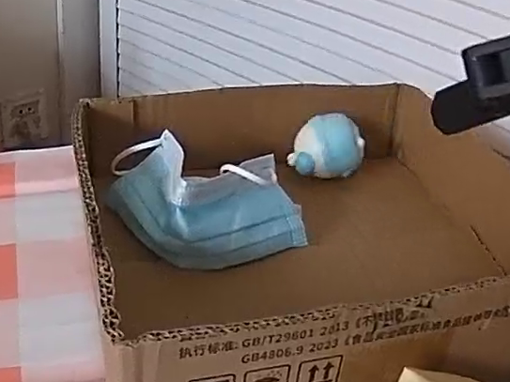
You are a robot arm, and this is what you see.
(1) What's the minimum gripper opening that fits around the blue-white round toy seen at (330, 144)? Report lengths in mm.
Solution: 51 mm, roughly.
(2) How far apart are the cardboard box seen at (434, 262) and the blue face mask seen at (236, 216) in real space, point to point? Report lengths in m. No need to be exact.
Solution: Approximately 0.13 m.
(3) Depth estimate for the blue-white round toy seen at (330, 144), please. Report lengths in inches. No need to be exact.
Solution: About 19 in from the camera.
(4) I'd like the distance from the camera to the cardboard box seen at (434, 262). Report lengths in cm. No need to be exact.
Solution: I'd say 41 cm.
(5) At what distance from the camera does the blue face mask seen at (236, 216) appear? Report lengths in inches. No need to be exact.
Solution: I'd estimate 16 in.
